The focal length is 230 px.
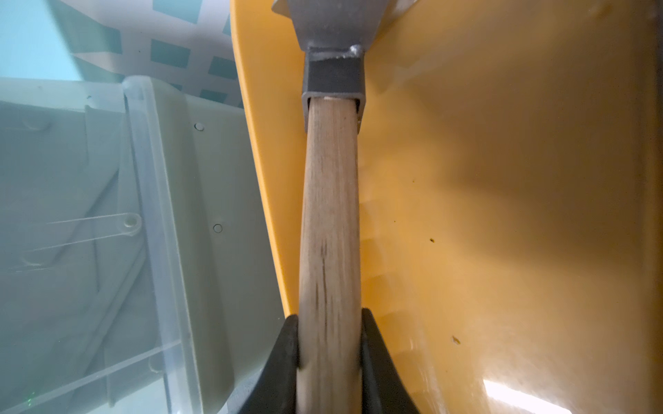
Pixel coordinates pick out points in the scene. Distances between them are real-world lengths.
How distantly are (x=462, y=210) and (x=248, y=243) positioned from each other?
0.455 feet

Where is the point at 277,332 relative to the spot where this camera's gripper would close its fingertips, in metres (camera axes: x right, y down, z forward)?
(-0.036, 0.040, 0.076)

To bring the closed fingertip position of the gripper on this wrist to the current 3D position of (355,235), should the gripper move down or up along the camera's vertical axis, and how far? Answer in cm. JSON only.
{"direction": "up", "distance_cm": 3.8}

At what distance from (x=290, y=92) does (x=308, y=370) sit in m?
0.128

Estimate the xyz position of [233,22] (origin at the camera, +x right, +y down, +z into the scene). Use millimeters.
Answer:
(-51, -91, 127)

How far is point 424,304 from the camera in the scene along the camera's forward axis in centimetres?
13.2

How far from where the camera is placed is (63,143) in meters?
0.133

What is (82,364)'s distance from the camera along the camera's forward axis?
0.382 feet

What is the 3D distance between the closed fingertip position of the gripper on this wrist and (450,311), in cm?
7.0

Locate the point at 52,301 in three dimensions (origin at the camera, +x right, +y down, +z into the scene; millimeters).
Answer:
(-138, 48, 117)

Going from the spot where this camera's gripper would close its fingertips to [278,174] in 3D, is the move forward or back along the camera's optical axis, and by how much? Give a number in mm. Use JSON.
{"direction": "forward", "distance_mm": 31}

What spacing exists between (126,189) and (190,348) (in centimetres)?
9.6

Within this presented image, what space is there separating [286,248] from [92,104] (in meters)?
0.147

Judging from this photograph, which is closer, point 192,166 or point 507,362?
point 507,362

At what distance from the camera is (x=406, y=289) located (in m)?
0.139

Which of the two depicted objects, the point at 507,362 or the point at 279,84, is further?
the point at 279,84

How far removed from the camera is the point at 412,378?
0.452 feet

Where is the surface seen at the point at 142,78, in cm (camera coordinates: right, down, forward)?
(-12.2, -7.5, 15.4)

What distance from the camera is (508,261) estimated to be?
0.331 feet

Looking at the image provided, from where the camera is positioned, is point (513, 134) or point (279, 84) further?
point (279, 84)

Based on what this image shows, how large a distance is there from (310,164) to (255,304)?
11.5 centimetres

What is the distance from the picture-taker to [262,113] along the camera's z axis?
12.7 centimetres

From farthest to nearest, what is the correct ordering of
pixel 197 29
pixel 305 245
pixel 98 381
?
pixel 197 29 → pixel 98 381 → pixel 305 245

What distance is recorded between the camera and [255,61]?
0.424ft

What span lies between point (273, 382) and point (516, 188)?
11.1 centimetres

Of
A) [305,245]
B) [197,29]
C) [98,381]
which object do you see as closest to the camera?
[305,245]

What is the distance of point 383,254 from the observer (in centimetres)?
14.5
